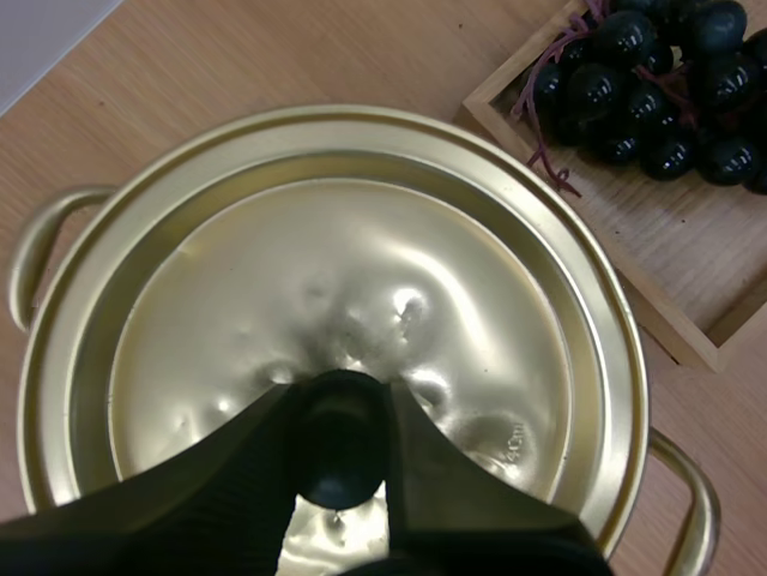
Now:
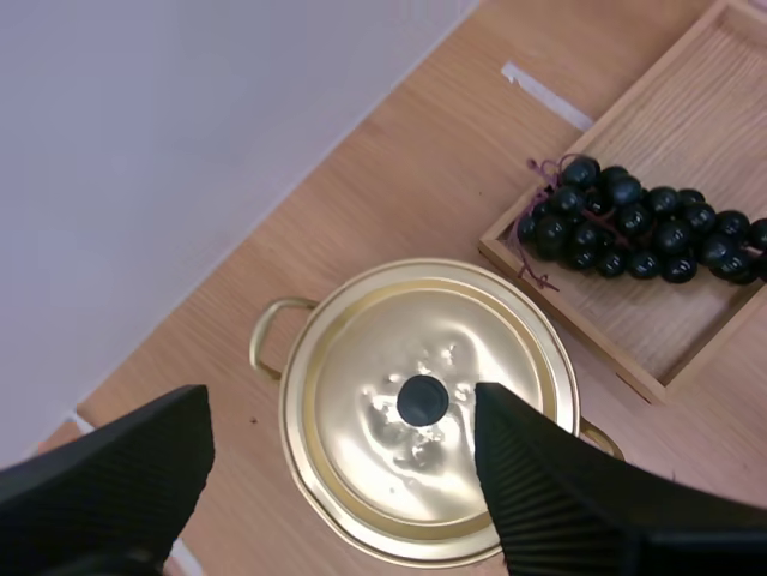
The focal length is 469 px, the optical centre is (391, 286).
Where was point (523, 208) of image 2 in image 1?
[540, 50]
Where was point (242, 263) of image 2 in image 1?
[45, 123]
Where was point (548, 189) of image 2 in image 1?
[587, 18]
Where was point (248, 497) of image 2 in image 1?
hidden
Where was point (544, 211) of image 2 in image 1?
[577, 58]
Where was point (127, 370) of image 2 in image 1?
out of view
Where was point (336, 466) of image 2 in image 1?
hidden
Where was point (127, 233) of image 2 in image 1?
out of view
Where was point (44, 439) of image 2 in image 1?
out of view
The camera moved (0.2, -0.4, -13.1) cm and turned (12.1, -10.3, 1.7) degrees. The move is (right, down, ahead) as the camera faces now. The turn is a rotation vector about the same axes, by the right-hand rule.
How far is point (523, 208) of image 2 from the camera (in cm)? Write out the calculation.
Match in image 1: (540, 50)
Lens distortion: small
Corrected for the turn = (540, 50) rotated by (-12.1, 10.3, -1.7) degrees = (617, 146)
Shift in x = 617 - 523 = 94 px
Pixels from centre = 617 - 391 = 226 px
Depth = (focal length * move right - pixels from centre * move ahead) / shift = (469 * 0.2 - 226 * (-13.1)) / 94 = (93.8 - (-2960.6)) / 94 = 3054.4 / 94 = 32.5 cm
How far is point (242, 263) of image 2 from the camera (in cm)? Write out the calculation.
Match in image 1: (45, 123)
Lens distortion: small
Corrected for the turn = (45, 123) rotated by (-12.1, 10.3, -1.7) degrees = (170, 246)
Shift in x = 170 - 242 = -72 px
Pixels from centre = 170 - 391 = -221 px
Depth = (focal length * move right - pixels from centre * move ahead) / shift = (469 * 0.2 - (-221) * (-13.1)) / (-72) = (93.8 - 2895.1) / (-72) = -2801.3 / (-72) = 38.9 cm
